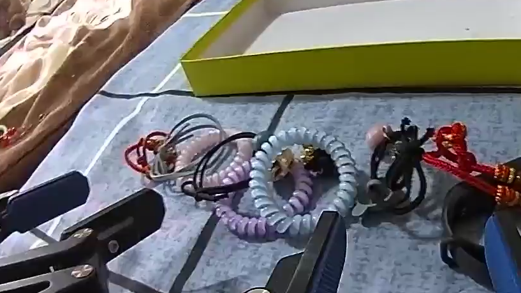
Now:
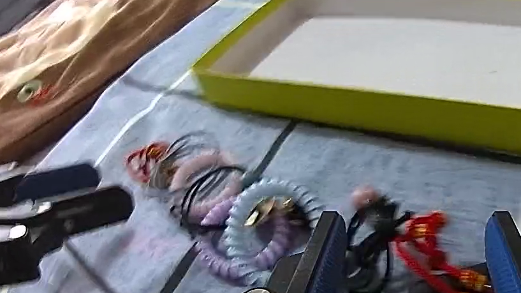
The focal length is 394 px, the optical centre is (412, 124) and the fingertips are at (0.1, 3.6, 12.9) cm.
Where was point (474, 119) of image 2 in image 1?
[463, 59]
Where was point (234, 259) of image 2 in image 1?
[262, 210]
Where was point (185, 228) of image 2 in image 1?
[201, 200]
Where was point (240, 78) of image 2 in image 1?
[235, 57]
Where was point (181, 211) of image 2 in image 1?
[193, 185]
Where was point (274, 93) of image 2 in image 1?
[271, 66]
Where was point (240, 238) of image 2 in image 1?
[266, 188]
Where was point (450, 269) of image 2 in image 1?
[483, 169]
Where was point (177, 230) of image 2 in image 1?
[191, 207]
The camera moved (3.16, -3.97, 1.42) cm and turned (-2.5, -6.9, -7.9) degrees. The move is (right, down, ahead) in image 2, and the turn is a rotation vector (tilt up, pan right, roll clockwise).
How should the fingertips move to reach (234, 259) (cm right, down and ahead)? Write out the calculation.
Same point in image 1: (262, 210)
Lens distortion: too large to triangulate
Depth: about 16.4 cm
Right of the camera: about -8.4 cm
Down from the camera: about 6.3 cm
Offset = (right, down, depth) - fingertips = (-8.4, 6.3, 16.4) - (0.1, 3.6, 12.9) = (-8.5, 2.7, 3.5) cm
Would the fingertips close on that exact spot? no
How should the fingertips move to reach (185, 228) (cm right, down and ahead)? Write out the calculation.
Same point in image 1: (201, 200)
Lens distortion: too large to triangulate
Depth: about 18.4 cm
Right of the camera: about -12.4 cm
Down from the camera: about 5.7 cm
Offset = (right, down, depth) - fingertips = (-12.4, 5.7, 18.4) - (0.1, 3.6, 12.9) = (-12.5, 2.1, 5.5) cm
Would the fingertips close on that exact spot? no
